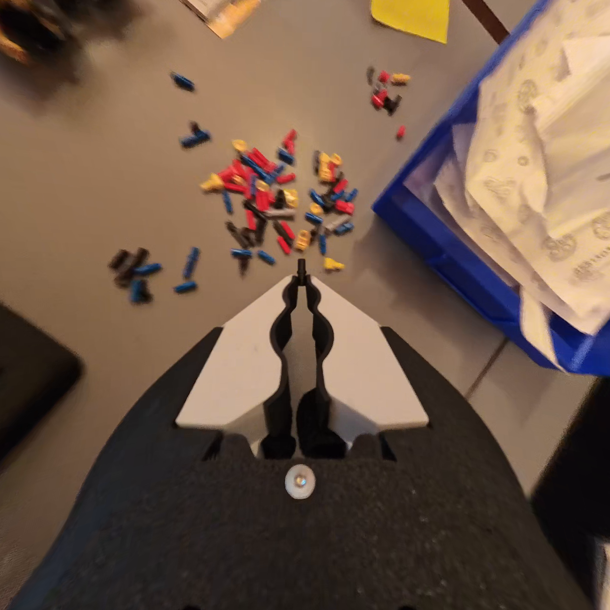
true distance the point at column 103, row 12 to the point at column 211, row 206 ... 16 cm.
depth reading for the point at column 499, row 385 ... 25 cm.
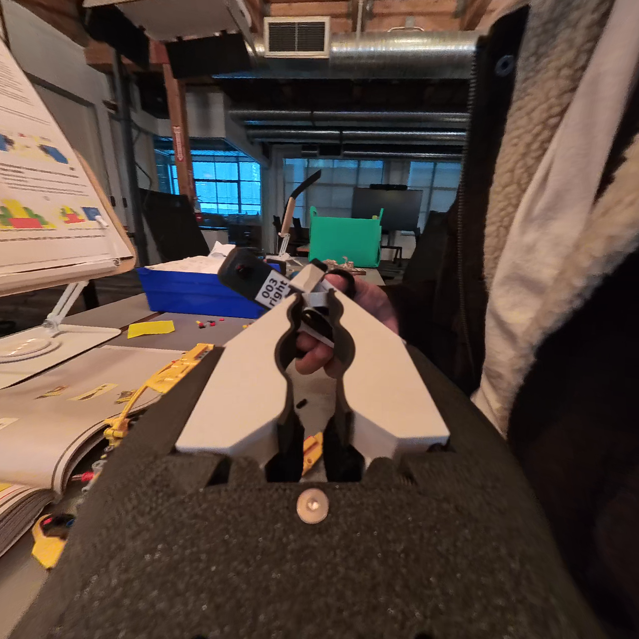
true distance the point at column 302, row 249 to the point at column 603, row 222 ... 298 cm.
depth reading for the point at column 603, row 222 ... 12 cm.
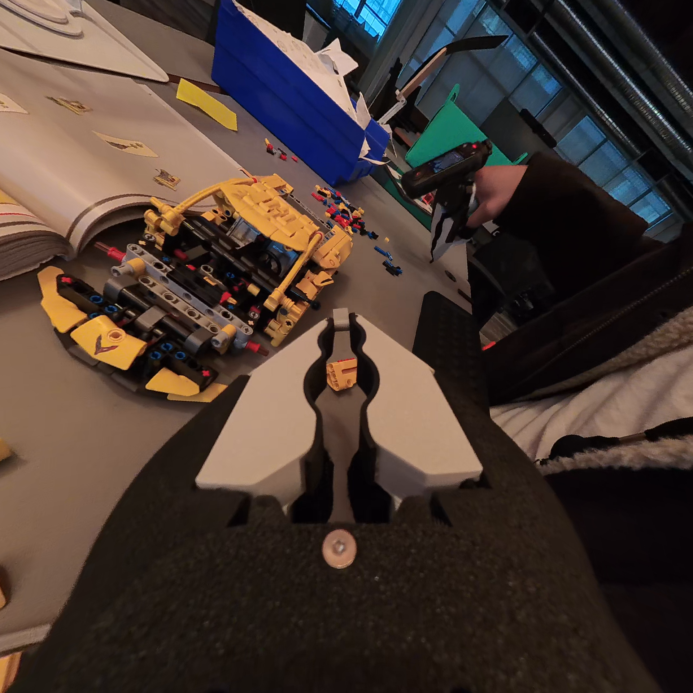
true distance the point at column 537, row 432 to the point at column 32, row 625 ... 34 cm.
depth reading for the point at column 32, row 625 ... 10 cm.
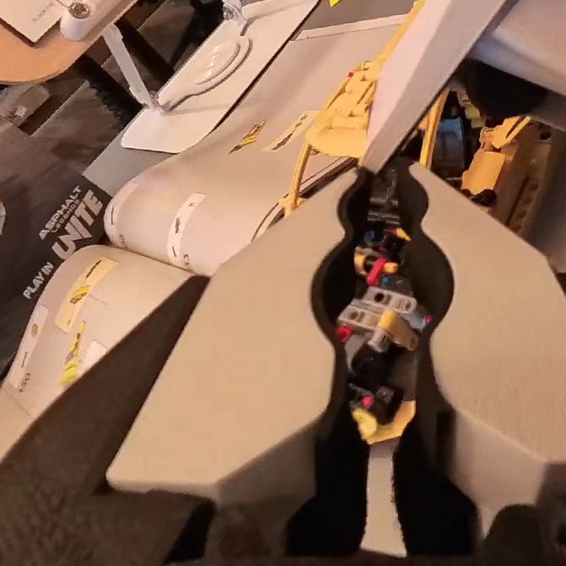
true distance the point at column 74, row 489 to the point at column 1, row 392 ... 39 cm.
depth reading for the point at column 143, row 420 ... 8 cm.
